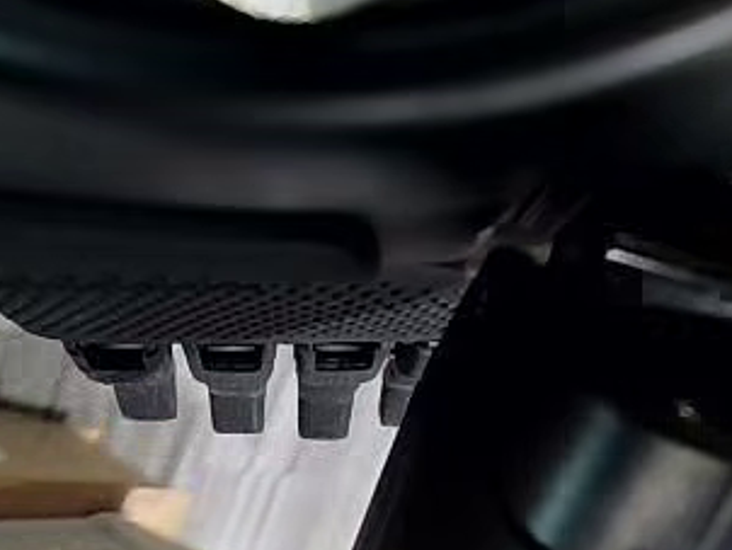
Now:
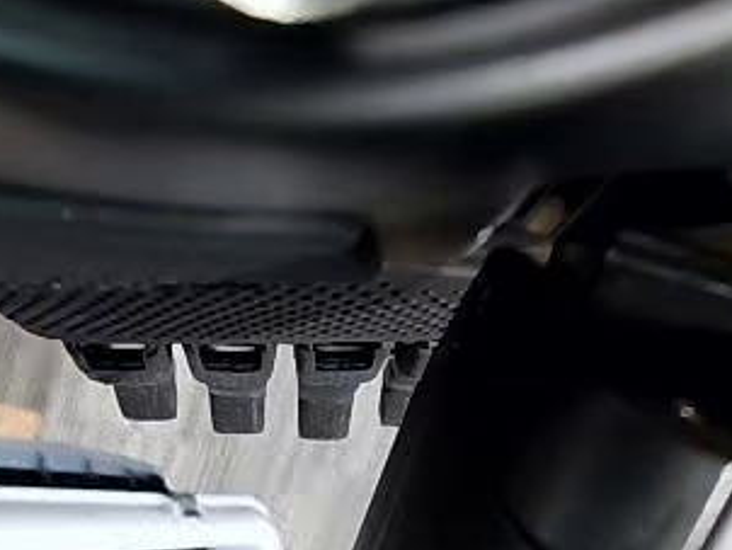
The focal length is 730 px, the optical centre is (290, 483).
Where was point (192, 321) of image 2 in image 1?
on the gripper
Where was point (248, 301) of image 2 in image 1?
on the gripper
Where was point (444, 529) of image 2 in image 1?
on the gripper
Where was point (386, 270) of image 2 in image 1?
on the gripper
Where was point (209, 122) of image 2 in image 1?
on the gripper
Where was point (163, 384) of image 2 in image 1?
on the gripper
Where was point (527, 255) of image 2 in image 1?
on the gripper
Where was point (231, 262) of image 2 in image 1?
on the gripper
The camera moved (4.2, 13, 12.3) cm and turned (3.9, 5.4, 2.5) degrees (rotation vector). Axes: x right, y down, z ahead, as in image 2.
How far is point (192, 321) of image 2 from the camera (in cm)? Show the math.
In image 1: it moves with the camera, so can't triangulate
Depth ≈ 10.1 cm
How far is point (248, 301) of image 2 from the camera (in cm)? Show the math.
In image 1: it moves with the camera, so can't triangulate
Depth ≈ 9.1 cm
